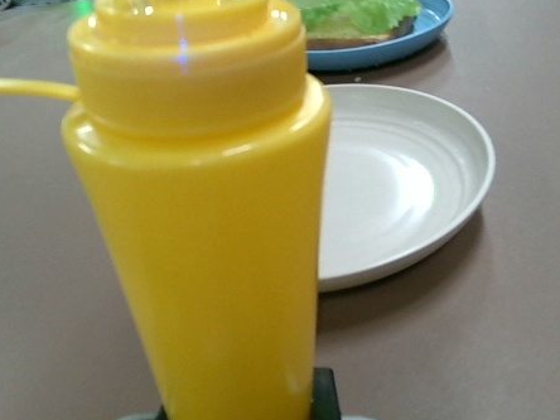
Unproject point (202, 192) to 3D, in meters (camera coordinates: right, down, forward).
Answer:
(-0.013, -0.003, 0.081)

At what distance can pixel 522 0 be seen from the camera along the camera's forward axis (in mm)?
509

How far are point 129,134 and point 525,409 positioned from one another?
165 mm

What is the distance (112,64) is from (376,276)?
16.5 cm

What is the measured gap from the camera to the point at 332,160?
302 mm

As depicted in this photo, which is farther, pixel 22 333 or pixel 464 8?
pixel 464 8

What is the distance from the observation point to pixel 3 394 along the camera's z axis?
8.03 inches

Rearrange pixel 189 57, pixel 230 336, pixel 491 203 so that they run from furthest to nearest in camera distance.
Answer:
pixel 491 203
pixel 230 336
pixel 189 57

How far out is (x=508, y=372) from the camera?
0.594 ft

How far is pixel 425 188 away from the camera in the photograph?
26.6 cm

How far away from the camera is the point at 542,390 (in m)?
0.174

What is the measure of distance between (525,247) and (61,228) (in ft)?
0.835

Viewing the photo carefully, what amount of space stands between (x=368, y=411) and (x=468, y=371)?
0.138ft

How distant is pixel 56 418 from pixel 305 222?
0.155 m

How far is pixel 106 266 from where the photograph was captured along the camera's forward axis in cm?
26.0

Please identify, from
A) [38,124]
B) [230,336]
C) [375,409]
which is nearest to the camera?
[230,336]

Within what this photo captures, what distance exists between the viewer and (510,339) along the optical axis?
19.2cm

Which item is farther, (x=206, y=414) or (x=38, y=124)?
(x=38, y=124)

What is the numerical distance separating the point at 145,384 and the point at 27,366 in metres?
0.058

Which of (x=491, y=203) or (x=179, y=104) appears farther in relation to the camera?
(x=491, y=203)

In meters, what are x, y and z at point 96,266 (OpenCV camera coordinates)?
(-0.097, 0.030, 0.261)

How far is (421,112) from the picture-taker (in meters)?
0.314

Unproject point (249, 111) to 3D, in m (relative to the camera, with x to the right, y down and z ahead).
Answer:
(-0.005, -0.016, 0.080)
